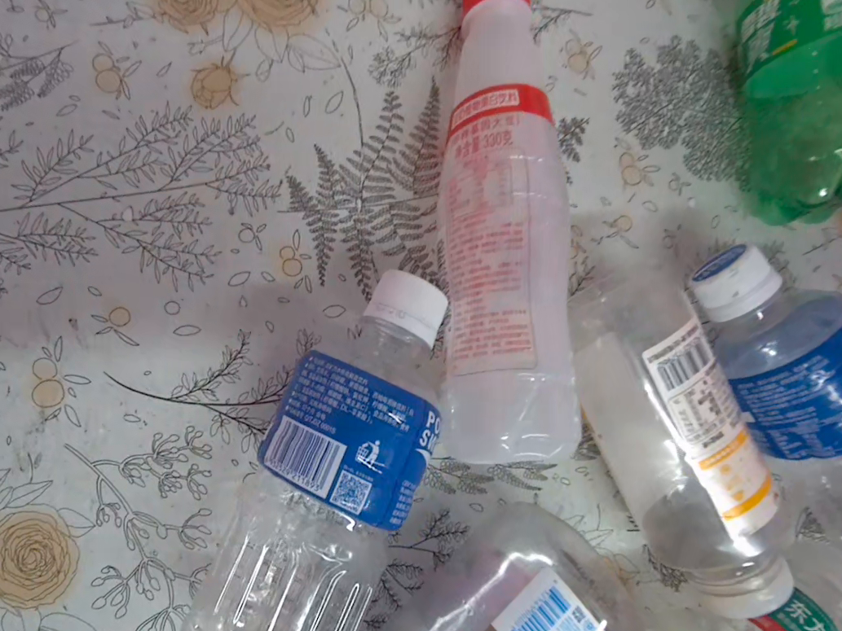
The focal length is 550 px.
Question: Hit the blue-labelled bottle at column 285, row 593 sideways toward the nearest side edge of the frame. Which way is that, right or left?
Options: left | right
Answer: left

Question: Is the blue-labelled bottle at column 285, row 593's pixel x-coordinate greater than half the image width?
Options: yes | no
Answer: no

